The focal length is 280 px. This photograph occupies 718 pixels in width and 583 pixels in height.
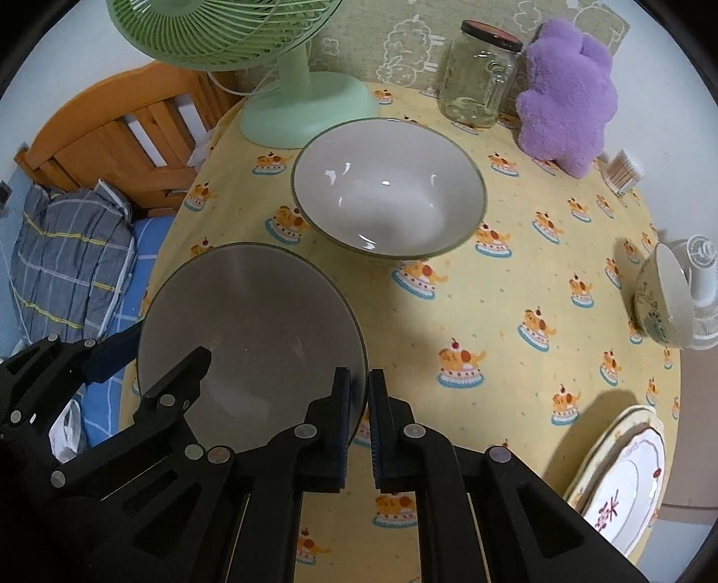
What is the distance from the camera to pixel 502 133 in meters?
0.279

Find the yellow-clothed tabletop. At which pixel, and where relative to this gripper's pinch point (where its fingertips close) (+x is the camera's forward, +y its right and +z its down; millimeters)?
(516, 278), offset (86, 139, -62)

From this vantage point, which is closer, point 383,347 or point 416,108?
point 383,347

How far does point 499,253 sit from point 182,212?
1.006ft

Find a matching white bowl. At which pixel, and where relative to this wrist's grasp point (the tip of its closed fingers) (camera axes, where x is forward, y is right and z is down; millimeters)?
(388,190), offset (75, 24, -128)

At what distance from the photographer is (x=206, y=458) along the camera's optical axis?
60 mm

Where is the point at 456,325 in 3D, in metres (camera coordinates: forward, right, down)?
(0.201, 0.076, 0.014)

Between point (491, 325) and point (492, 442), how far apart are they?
92mm

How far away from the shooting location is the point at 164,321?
128 mm

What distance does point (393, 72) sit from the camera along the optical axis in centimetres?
29.1

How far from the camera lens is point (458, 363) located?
19.3 cm

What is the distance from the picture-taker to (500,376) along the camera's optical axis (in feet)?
0.623

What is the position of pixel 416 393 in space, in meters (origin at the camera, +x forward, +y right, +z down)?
(0.187, 0.042, 0.061)

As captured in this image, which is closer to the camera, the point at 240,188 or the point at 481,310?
the point at 481,310

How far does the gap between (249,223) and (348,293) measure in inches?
4.36

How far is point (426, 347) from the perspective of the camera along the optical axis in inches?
7.72

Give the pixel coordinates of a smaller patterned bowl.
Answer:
(657, 306)

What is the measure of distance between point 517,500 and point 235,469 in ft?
0.246

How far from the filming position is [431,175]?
0.189 meters
